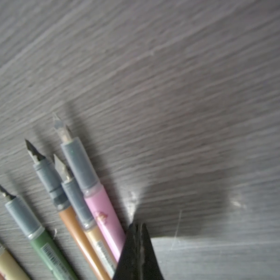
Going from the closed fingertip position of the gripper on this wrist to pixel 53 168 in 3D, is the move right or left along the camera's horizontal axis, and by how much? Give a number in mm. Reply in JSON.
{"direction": "left", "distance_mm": 50}

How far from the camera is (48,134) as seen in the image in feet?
0.30

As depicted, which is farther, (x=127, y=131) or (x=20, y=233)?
(x=20, y=233)

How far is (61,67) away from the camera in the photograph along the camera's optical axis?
7.9 cm

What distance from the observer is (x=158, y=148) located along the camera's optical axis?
0.08 m

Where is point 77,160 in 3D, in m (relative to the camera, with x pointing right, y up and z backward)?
(-0.032, -0.010, -0.080)

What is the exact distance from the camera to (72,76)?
79 millimetres

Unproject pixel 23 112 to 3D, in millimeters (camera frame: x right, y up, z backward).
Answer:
(-70, 16, -93)

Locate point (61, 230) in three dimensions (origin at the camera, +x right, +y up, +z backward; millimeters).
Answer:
(-57, -62, -113)

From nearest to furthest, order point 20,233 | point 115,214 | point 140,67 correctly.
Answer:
point 140,67 → point 115,214 → point 20,233

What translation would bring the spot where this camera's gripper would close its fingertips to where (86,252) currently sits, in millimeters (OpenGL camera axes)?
(-32, -17, -7)

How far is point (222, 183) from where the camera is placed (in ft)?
0.25

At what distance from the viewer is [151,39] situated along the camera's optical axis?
0.216 feet

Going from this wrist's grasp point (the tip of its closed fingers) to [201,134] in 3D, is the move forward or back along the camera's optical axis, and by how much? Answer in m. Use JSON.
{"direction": "back", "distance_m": 0.023}

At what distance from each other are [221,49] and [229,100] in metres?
0.02

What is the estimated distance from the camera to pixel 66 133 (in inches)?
3.16

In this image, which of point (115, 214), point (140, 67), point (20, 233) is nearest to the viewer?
point (140, 67)

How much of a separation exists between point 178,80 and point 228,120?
0.088 feet

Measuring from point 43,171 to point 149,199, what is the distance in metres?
0.06

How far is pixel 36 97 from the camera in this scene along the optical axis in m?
0.09

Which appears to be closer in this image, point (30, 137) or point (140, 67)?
point (140, 67)

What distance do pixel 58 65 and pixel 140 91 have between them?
0.145ft

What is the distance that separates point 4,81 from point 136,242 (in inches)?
4.38

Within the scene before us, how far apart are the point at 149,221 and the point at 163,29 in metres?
0.09

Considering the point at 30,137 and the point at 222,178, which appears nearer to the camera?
the point at 222,178

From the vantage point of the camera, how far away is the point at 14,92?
90mm

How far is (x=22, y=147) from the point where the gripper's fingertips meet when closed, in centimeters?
8.8
